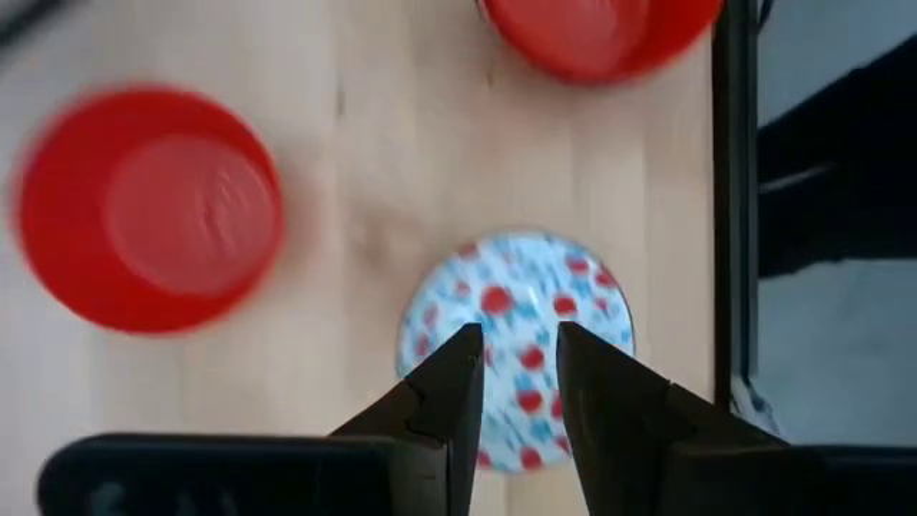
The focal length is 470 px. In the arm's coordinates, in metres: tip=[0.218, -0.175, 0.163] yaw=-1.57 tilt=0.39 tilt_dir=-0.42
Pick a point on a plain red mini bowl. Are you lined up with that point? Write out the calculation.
Plain red mini bowl: at (151, 207)
Going straight down, the gripper lands at: (443, 304)
Gap right in the picture ≈ -0.153 m
Gap up in the picture ≈ 0.052 m
Picture right, in the arm's axes = (cos(yaw), sin(yaw)) = (cos(-1.57), sin(-1.57)) = (0.001, -1.000)
Picture up, in the arm's axes = (-sin(yaw), cos(yaw)) = (1.000, 0.001)
Move = gap right · picture right + gap up · picture up = -0.153 · (0.001, -1.000) + 0.052 · (1.000, 0.001) = (0.052, 0.153) m
New position = tip + move = (0.218, -0.175) + (0.052, 0.153) = (0.270, -0.022) m
Distance to move = √(0.052² + 0.153²) = 0.162 m
Lined up (within 0.02 m)? 0.162 ≥ 0.02, so no
